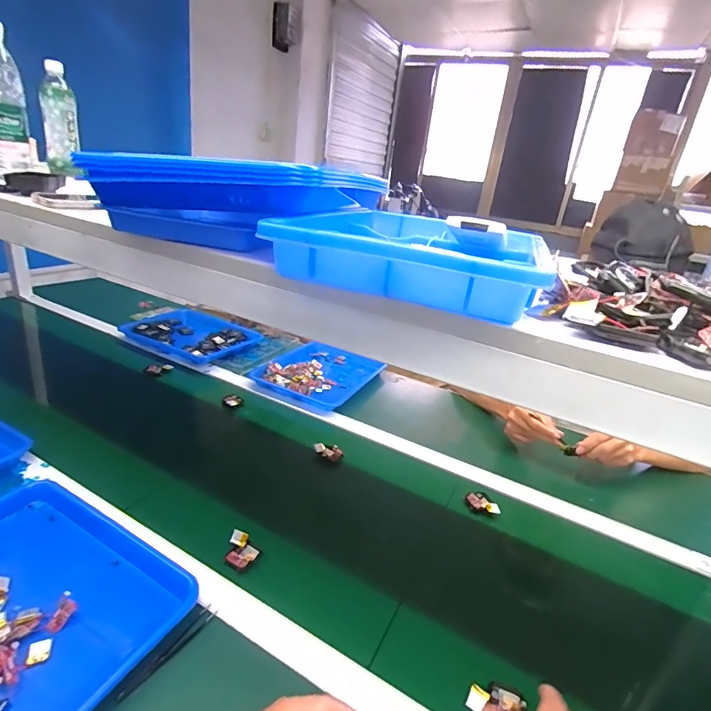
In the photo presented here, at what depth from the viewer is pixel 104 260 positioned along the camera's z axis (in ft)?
1.596

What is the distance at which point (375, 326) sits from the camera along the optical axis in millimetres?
335

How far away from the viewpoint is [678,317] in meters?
0.294

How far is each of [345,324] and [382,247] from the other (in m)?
0.073

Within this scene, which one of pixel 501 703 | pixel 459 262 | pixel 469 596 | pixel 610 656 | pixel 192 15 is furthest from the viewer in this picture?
pixel 192 15

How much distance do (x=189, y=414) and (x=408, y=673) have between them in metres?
0.659

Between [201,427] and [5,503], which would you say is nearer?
[5,503]

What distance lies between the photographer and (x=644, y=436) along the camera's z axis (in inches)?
11.00

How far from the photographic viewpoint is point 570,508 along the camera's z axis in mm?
745

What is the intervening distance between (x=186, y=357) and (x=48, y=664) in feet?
2.263

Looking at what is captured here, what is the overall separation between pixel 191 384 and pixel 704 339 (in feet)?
3.094

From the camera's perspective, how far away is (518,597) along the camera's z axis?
1108 mm

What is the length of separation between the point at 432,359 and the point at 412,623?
0.385 m

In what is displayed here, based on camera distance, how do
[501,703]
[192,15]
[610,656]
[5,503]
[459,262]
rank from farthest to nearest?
1. [192,15]
2. [610,656]
3. [5,503]
4. [501,703]
5. [459,262]

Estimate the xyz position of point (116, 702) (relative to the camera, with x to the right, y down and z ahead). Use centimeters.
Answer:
(-22.7, 33.0, 41.8)

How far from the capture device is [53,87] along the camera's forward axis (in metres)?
0.807

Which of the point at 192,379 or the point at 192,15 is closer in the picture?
the point at 192,379

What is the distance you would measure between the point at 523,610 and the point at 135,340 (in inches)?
47.59

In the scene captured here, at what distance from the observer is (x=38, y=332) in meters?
1.262

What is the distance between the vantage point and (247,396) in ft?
3.102

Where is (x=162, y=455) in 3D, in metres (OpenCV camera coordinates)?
(-0.420, 0.217, 0.937)

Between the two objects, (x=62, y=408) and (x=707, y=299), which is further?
(x=62, y=408)

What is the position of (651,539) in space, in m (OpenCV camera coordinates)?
(0.484, 0.300, 0.705)
